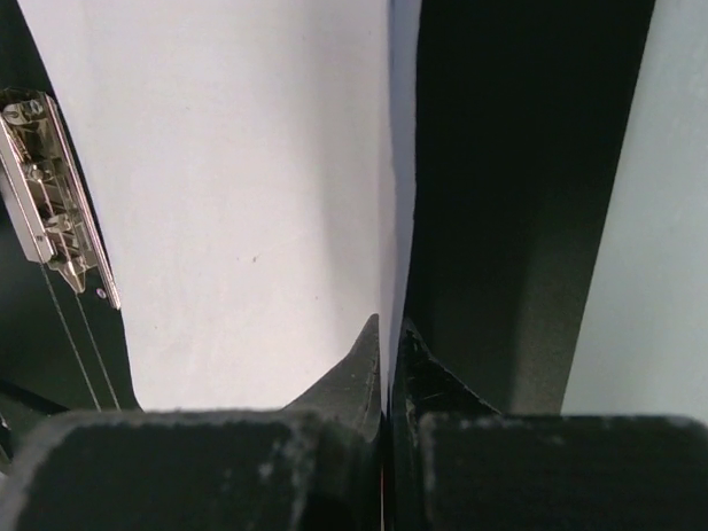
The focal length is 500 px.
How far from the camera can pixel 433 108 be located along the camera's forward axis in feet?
0.43

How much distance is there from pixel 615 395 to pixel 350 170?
107 mm

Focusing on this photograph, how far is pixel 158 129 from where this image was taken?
0.18m

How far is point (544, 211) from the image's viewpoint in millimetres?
130

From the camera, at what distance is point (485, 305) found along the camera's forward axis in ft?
0.50

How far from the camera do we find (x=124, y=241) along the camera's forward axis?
0.694ft

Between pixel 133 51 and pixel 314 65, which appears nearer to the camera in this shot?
pixel 314 65

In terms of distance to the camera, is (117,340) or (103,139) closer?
(103,139)

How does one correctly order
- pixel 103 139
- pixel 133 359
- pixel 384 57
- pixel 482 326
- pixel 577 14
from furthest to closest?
pixel 133 359, pixel 103 139, pixel 482 326, pixel 384 57, pixel 577 14

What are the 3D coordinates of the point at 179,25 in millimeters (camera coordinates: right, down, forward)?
(-52, -73, 153)

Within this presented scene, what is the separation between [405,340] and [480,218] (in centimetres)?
4.7

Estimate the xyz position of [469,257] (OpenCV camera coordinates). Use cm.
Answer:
(3.5, -0.2, 14.8)

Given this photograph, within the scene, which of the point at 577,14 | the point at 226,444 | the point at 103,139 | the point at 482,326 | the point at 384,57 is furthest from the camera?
the point at 103,139

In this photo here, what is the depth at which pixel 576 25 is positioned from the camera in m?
0.11

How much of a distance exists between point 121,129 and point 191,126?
33 millimetres

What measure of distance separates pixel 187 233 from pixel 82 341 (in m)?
0.14

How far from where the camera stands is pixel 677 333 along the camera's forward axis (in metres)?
0.13

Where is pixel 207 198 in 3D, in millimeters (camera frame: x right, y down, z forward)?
(-52, -24, 180)

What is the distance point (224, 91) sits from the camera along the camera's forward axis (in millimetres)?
156

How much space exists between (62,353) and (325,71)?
25.4 cm

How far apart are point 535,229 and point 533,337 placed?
37 millimetres

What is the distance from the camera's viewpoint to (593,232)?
127mm

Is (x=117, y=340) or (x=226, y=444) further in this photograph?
(x=117, y=340)
